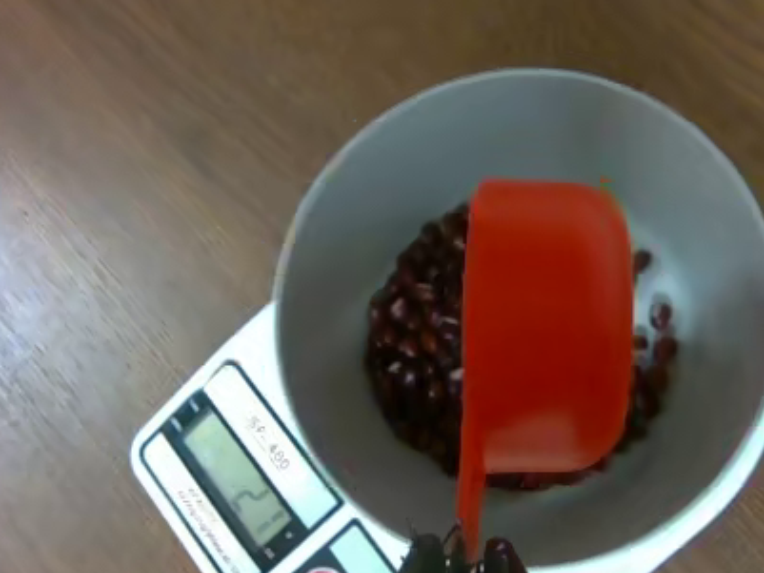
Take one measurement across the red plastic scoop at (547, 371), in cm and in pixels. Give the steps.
Actual size: about 3.0 cm
Edges: (463, 369), (630, 373)
Size in the image = sqrt((630 - 463)^2 + (373 - 369)^2) = 167 px
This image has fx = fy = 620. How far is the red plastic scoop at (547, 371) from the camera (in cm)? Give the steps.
Distance from the camera = focal length * actual size / size in the image = 620 * 3.0 / 167 = 11.1 cm
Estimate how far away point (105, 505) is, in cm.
24.9
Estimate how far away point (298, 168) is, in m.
0.255
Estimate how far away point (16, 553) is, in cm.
25.2
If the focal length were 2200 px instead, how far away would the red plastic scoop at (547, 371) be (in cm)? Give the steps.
Distance from the camera = focal length * actual size / size in the image = 2200 * 3.0 / 167 = 39.5 cm
